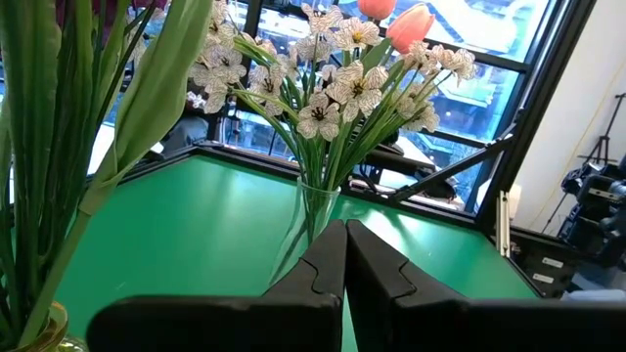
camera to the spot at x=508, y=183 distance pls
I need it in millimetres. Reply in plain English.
The camera's distance to the spot at x=508, y=183 comes out to 730 millimetres.
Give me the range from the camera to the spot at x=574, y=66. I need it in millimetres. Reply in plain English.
The camera is separated from the spot at x=574, y=66 by 2618 millimetres.
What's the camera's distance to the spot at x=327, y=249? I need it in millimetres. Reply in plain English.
From the lens, the spot at x=327, y=249 is about 79 millimetres away.
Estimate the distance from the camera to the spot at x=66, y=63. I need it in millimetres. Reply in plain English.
The depth of the spot at x=66, y=63 is 113 millimetres.
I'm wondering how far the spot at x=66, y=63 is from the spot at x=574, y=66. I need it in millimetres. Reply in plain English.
From the spot at x=574, y=66 to the spot at x=66, y=63 it is 3488 millimetres.
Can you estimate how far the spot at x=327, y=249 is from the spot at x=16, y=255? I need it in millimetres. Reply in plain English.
Straight-line distance, the spot at x=16, y=255 to the spot at x=327, y=249: 128 millimetres.
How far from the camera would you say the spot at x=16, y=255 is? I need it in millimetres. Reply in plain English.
The estimated depth of the spot at x=16, y=255 from the camera is 122 millimetres.
